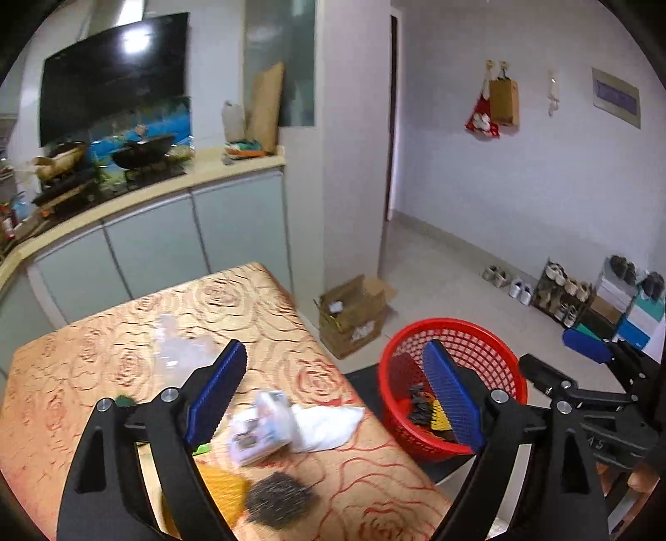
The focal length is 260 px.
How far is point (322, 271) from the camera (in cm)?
101.9
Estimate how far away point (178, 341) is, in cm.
21.4
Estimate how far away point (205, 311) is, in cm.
35.4
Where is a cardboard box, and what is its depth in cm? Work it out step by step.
Location: (364, 297)
Opposite edges: (340, 285), (373, 339)
Apparent span = sqrt((373 - 340)^2 + (339 - 285)^2) = 63 px
Physical span: about 29.3 cm
Distance = focal length * physical span / apparent span = 260 * 29.3 / 63 = 120.9 cm
